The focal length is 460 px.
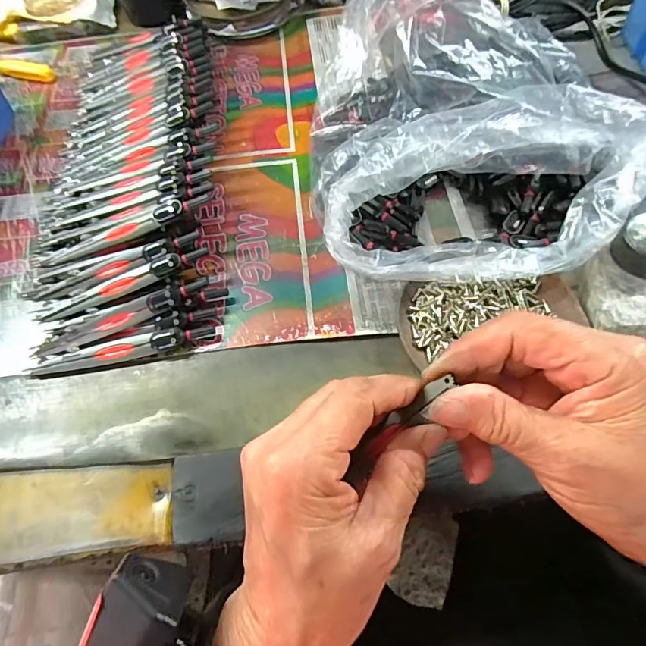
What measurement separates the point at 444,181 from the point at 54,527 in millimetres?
363

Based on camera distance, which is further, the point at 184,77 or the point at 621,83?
the point at 621,83

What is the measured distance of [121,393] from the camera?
29.8cm

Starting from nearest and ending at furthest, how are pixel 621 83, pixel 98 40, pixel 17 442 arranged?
pixel 17 442
pixel 621 83
pixel 98 40

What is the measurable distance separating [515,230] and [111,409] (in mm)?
310

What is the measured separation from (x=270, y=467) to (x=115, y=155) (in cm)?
32.0

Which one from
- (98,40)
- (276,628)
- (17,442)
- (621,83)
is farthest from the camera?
(98,40)

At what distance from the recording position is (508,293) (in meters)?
0.312

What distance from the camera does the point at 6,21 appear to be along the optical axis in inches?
19.49

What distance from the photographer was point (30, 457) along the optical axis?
0.897ft

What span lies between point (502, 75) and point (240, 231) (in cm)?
24.2

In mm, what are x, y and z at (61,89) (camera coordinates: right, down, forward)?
(-276, -245, 464)

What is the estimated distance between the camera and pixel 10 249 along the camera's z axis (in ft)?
1.192

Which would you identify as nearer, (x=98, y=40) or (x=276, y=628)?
(x=276, y=628)

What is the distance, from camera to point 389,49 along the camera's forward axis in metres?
0.368

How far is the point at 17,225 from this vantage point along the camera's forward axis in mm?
374

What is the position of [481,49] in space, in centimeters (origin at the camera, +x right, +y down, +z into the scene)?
(12.4, -21.7, 36.3)

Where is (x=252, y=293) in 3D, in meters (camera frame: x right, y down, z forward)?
(-0.053, -0.022, 0.335)

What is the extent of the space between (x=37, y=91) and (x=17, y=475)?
15.89 inches

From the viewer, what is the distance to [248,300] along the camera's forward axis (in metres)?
0.332

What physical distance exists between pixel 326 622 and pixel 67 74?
56.0 centimetres

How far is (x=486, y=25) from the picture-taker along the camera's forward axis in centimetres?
36.1

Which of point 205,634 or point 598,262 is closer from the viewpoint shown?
point 205,634
